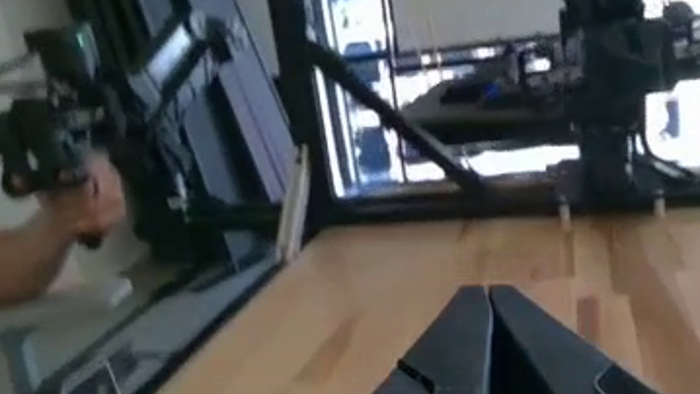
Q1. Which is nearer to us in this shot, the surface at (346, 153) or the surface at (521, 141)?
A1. The surface at (346, 153)

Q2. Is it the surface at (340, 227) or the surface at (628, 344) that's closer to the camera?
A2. The surface at (628, 344)

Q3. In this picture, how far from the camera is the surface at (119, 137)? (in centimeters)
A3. About 84.2 centimetres

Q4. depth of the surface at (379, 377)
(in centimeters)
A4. About 47.0 centimetres

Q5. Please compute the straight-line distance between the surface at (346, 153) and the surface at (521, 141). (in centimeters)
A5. About 40.6 centimetres

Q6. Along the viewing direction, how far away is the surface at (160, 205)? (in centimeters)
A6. About 92.0 centimetres

